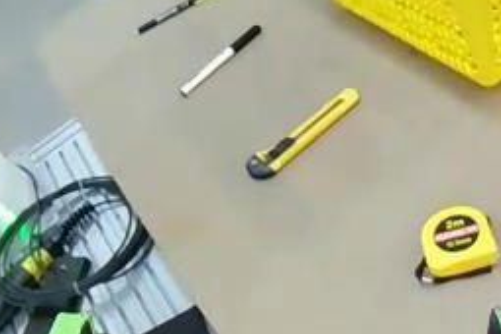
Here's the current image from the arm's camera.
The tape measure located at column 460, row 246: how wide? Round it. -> 6 centimetres
